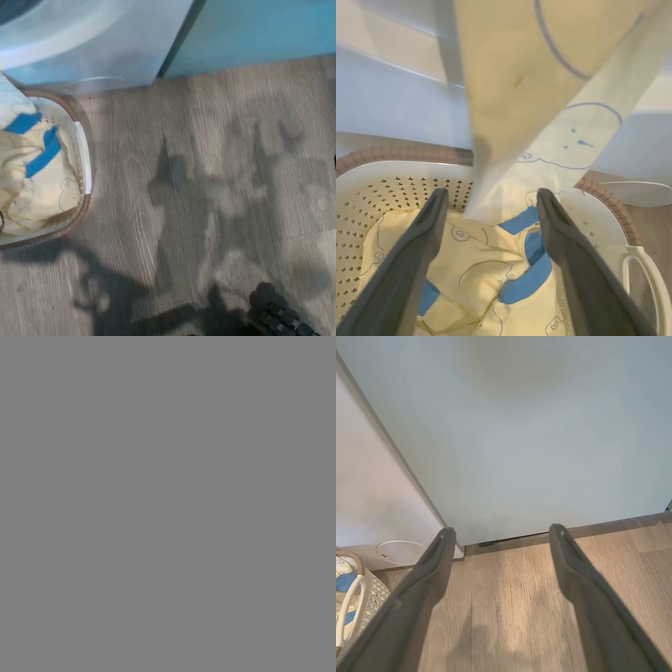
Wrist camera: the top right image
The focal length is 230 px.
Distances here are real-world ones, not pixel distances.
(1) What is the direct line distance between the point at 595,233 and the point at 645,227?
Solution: 9.3 in
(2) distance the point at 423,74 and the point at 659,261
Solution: 18.3 in
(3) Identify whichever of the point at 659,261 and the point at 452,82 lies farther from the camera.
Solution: the point at 659,261
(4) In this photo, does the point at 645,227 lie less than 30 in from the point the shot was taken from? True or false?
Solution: true
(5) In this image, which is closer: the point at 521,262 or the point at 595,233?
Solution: the point at 595,233
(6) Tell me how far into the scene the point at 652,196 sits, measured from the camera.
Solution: 13.3 in
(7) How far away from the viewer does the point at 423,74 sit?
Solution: 4.7 in
